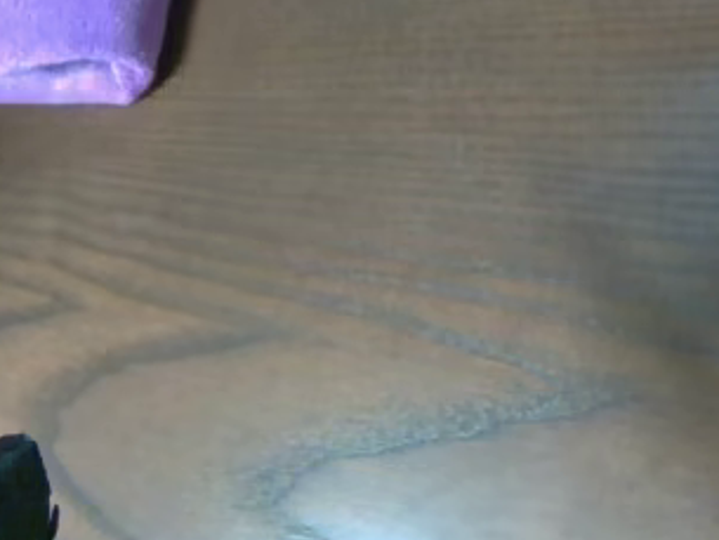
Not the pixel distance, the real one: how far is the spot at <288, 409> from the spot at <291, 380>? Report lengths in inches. 0.3in
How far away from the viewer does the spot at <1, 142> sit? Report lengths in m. 0.327m
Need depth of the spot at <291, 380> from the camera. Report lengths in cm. 23.8cm
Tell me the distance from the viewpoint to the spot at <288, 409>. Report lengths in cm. 23.6cm
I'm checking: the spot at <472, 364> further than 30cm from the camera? No
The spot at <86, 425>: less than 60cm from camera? Yes
